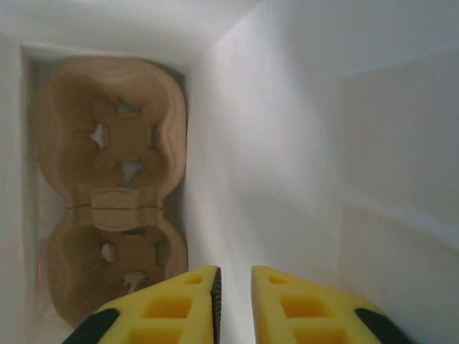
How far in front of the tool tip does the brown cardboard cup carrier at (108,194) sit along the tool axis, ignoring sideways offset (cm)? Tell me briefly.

8.0 cm in the pointing direction.

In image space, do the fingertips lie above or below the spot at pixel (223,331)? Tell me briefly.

The fingertips appear above the spot at pixel (223,331) in the picture.

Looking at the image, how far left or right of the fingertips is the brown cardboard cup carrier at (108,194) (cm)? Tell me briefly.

Just about 7.6 cm to the left.

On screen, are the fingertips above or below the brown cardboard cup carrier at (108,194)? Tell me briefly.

In the photo, the fingertips are below the brown cardboard cup carrier at (108,194).

